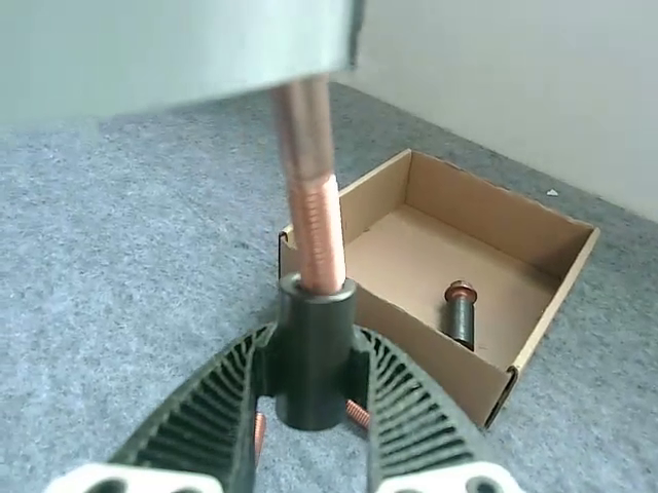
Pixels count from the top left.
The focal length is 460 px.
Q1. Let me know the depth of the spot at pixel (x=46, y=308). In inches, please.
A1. 11.2 inches

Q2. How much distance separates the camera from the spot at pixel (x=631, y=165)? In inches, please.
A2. 16.1 inches

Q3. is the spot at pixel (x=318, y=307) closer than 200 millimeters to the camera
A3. yes

